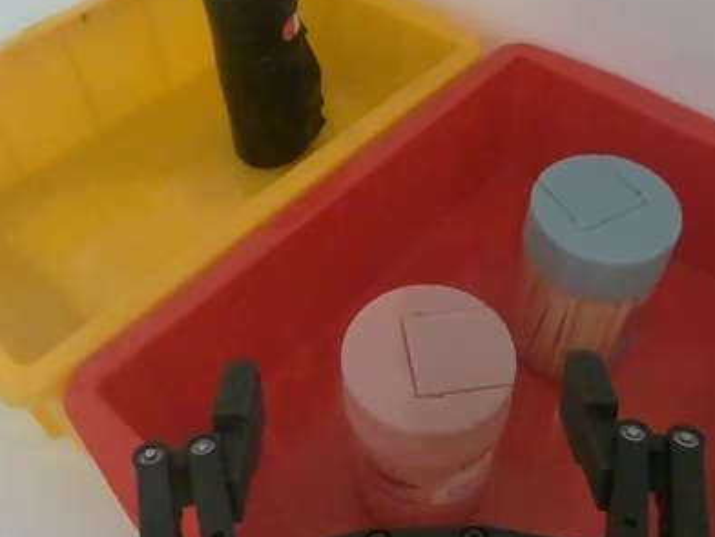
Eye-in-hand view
(1) Give me the range from the camera to pixel column 548, row 73. Give it in cm. Reply in plain English.
Solution: I'd say 30.6 cm.
(2) Give the depth of pixel column 174, row 181 relative to the camera. Give it in cm. Reply in plain English.
Solution: Looks like 35.4 cm.
(3) Pixel column 11, row 333 and pixel column 595, row 523: which is further from the camera? Reply in plain English.
Solution: The farther one is pixel column 11, row 333.
(4) What's the depth to pixel column 318, row 508 in cm? Reply in plain English.
Solution: 25.7 cm, roughly.
